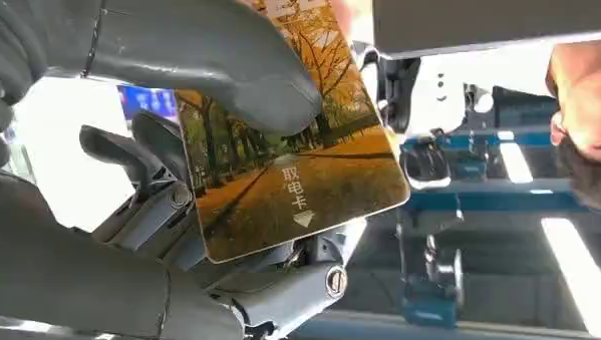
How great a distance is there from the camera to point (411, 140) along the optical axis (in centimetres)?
192.6

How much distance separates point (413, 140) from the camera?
1.926m

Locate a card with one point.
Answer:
[289,177]

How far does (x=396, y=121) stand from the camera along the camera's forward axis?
72.31 inches

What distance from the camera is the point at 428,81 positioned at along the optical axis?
5.787ft
